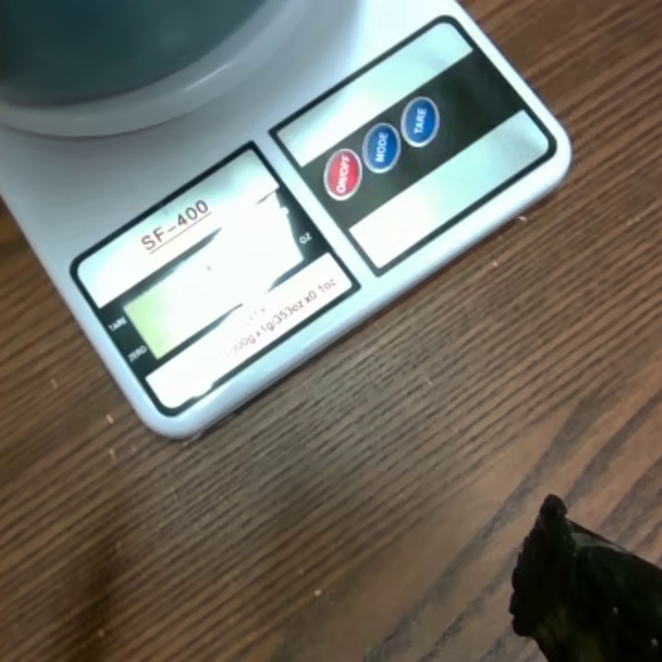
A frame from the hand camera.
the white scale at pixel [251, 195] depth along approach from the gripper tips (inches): 4.2
